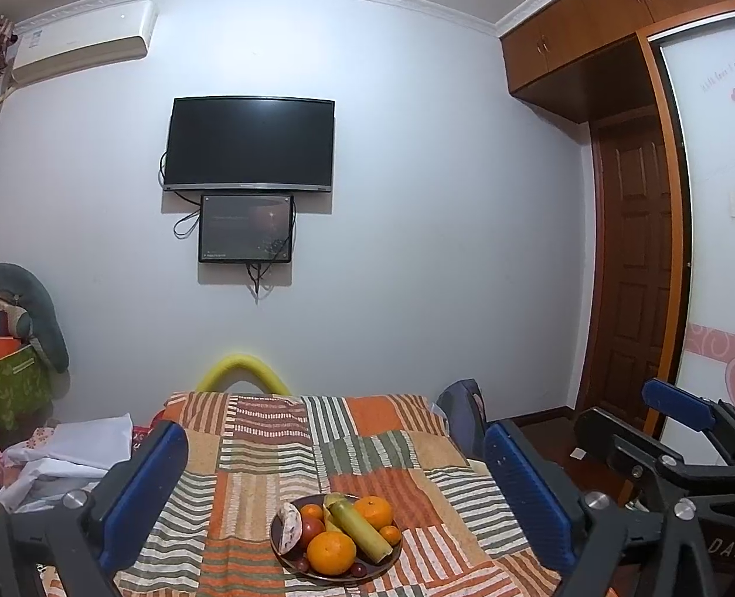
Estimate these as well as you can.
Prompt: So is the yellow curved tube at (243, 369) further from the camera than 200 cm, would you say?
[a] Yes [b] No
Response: b

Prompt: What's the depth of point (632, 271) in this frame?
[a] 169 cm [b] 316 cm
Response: a

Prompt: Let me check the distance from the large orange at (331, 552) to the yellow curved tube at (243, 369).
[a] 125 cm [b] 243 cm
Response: a

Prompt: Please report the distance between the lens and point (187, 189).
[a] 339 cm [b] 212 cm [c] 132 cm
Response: c

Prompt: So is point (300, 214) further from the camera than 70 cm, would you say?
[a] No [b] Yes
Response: b

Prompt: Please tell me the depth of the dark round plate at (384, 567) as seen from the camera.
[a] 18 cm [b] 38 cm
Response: b

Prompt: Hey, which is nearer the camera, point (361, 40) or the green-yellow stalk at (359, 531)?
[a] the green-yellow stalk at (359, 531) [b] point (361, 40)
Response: a

